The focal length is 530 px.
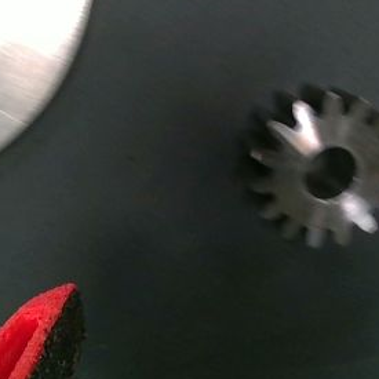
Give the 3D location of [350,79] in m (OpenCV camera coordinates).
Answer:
(0.048, -0.032, 0.153)

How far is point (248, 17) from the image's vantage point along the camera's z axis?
14.6 centimetres

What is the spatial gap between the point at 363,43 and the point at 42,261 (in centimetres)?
11.6

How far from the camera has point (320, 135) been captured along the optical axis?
153mm

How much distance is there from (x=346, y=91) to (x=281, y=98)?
0.064 feet

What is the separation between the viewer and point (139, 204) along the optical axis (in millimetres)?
163

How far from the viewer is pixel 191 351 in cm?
17.9

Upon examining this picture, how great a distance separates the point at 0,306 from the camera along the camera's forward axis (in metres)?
0.17

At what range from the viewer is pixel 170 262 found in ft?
0.55

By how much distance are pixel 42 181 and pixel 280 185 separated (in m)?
0.07

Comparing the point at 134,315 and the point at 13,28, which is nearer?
the point at 13,28

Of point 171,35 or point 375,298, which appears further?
point 375,298

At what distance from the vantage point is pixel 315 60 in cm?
15.1

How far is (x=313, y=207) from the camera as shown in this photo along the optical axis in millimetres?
160

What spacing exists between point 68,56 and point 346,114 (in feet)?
0.26

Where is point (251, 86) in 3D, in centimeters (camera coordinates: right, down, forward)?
(1.8, -3.0, 15.3)
